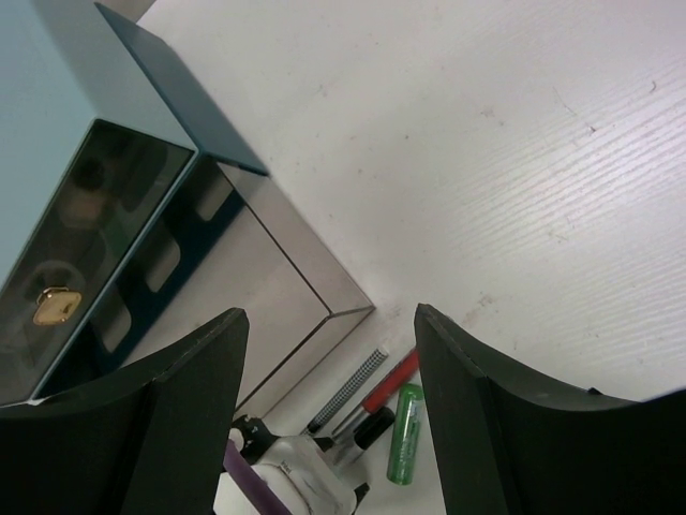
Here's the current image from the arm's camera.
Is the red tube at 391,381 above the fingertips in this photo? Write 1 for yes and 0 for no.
0.

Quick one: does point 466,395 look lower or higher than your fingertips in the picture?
Lower.

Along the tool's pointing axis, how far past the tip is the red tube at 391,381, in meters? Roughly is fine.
0.05 m.

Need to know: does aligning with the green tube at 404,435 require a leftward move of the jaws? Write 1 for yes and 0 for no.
0

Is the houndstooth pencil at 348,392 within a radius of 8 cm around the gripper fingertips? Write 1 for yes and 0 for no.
0

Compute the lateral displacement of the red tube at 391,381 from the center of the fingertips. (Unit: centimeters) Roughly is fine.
4 cm right.

